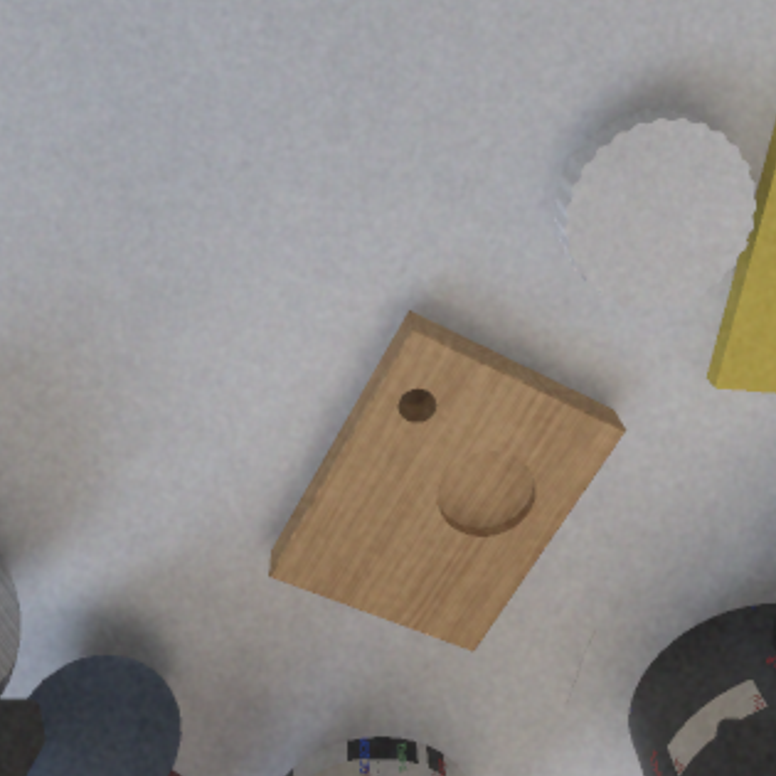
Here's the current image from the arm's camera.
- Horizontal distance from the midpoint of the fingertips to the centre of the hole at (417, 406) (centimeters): 1.7
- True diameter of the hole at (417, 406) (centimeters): 0.9
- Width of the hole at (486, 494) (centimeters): 2.5
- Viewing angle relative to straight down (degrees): 26
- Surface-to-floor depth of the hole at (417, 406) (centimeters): 1.0
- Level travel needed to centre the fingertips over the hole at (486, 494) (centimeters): 3.2
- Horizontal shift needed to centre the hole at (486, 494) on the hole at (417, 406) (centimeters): 3.0
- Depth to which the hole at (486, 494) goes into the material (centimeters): 0.4
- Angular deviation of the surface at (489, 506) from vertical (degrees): 90
